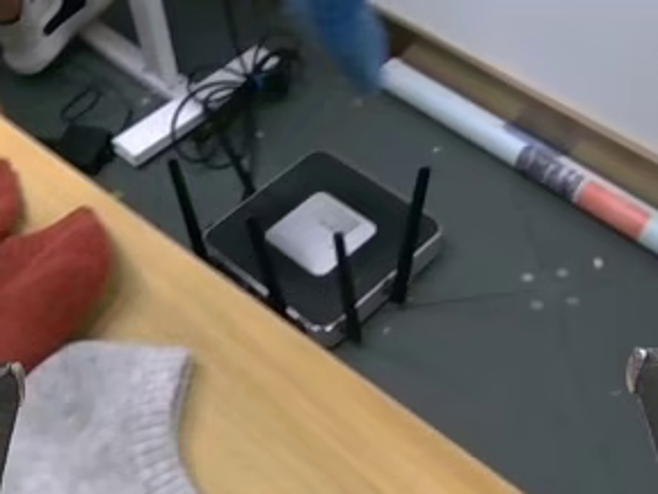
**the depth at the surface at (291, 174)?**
1.176 m

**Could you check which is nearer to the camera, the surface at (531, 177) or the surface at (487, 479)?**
The surface at (487, 479)

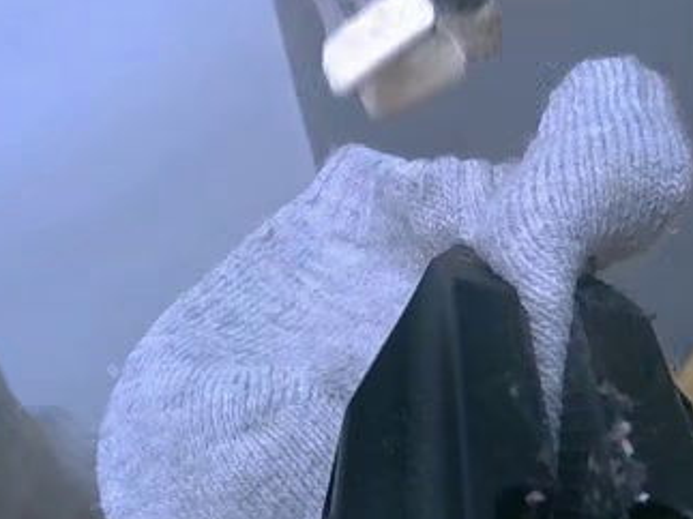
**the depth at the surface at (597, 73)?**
0.094 m

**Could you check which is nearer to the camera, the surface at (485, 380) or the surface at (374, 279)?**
The surface at (485, 380)

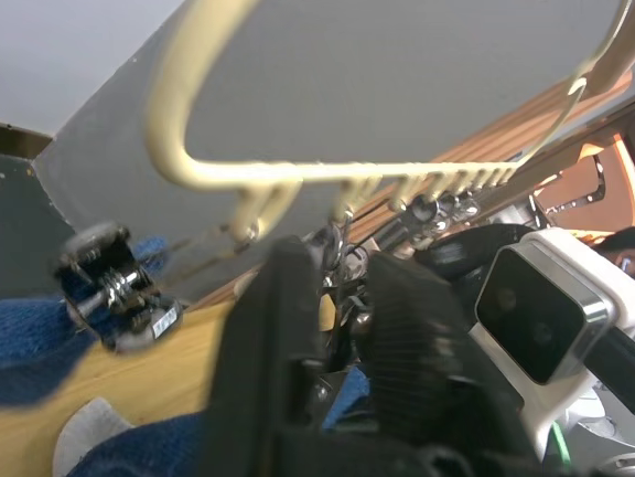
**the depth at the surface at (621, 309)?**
0.143 m

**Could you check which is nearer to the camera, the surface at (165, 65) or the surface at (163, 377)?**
The surface at (165, 65)

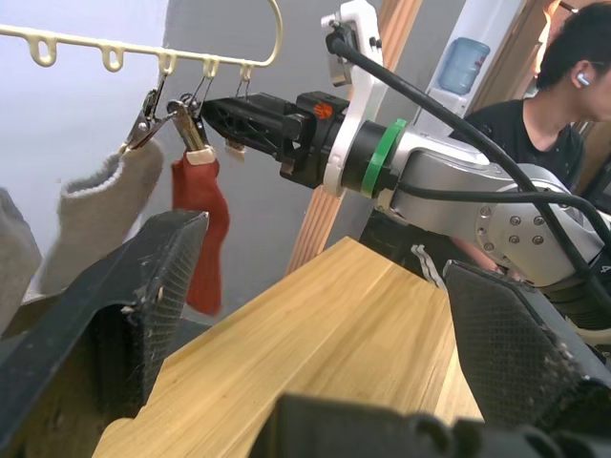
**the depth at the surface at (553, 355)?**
0.066 m

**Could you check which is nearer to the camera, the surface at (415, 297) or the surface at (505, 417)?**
The surface at (505, 417)

